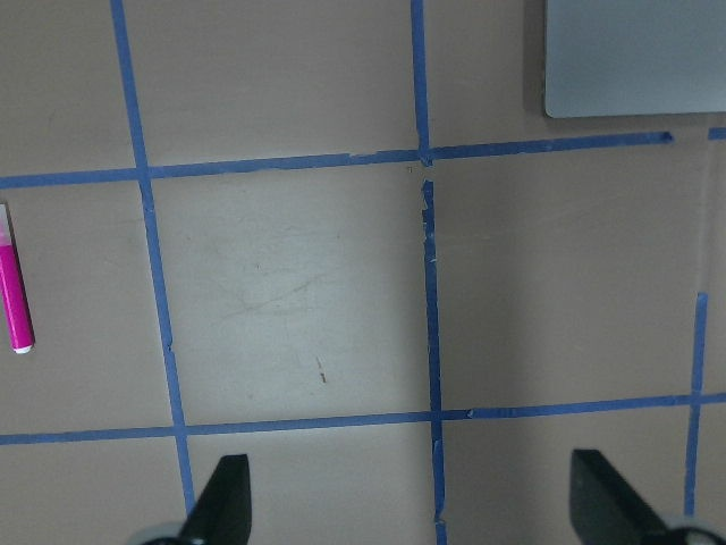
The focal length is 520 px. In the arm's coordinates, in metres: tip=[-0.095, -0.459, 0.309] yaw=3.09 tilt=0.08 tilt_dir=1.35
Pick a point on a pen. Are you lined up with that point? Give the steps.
Pen: at (13, 290)
Where the gripper would land: (384, 274)
Offset right in the image ≈ -0.327 m
Offset up in the image ≈ -0.010 m
Image right, in the arm's axes = (cos(yaw), sin(yaw)) = (cos(3.09), sin(3.09)) = (-0.999, 0.052)
Image up, in the arm's axes = (-sin(yaw), cos(yaw)) = (-0.052, -0.999)
Move = offset right × image right + offset up × image up = -0.327 × (-0.999, 0.052) + (-0.010) × (-0.052, -0.999) = (0.327, -0.007) m
Goal = tip + move = (-0.095, -0.459) + (0.327, -0.007) = (0.232, -0.466) m
Length of the move = √(0.327² + (-0.007)²) = 0.327 m
Lined up (within 0.02 m)? 0.327 ≥ 0.02, so no
